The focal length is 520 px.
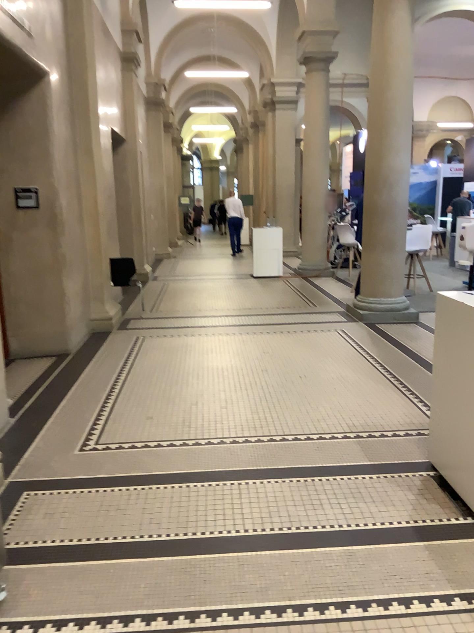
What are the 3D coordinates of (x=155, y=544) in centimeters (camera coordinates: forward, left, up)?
(231, 35, -103)

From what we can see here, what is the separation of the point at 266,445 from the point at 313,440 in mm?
301

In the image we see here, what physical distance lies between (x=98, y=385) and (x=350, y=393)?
2.01m

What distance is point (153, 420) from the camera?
11.8 feet

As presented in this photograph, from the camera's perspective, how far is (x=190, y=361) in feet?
16.0

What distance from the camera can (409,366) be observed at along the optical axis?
177 inches

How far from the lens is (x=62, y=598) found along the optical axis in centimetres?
200

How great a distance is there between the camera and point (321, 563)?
2158 millimetres

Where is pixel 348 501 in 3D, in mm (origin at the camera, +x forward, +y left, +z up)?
(2604, -557, -954)

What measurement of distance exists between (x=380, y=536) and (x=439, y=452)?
715 millimetres

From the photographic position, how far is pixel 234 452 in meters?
3.14

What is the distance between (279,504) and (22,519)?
1.24 m

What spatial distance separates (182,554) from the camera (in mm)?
2246

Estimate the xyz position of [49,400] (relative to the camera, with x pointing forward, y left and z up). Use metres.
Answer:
(3.99, 1.42, -0.69)

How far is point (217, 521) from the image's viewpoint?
2.45 metres

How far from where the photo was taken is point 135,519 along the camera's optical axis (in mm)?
2492

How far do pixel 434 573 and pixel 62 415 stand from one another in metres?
2.61
